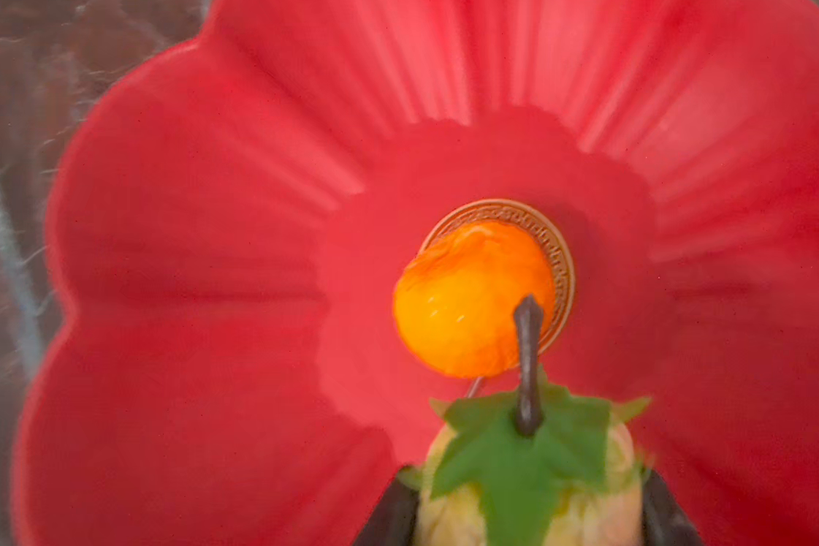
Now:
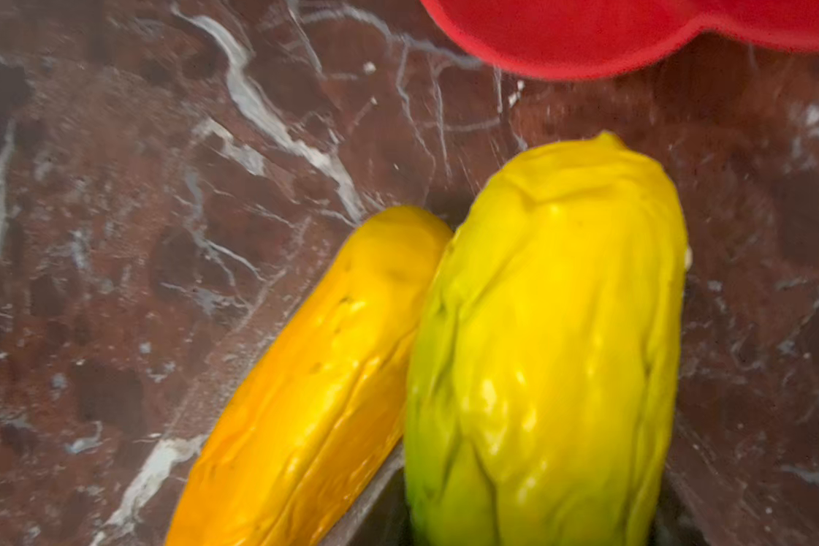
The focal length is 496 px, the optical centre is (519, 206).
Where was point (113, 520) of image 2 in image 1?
out of view
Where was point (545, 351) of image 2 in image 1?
out of view
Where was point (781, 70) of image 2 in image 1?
out of view
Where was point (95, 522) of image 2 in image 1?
out of view
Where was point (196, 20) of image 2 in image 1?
out of view
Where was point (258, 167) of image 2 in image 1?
out of view
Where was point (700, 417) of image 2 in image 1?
out of view
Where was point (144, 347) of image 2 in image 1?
out of view
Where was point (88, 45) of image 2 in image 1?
out of view
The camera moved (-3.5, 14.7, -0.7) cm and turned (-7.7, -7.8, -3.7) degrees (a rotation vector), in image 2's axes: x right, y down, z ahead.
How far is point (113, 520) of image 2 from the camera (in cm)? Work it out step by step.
Match in image 1: out of view, so can't triangulate
Depth by eye ≈ 18.0 cm
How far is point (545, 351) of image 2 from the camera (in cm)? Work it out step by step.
Match in image 1: out of view, so can't triangulate
Depth by eye ≈ 6.8 cm
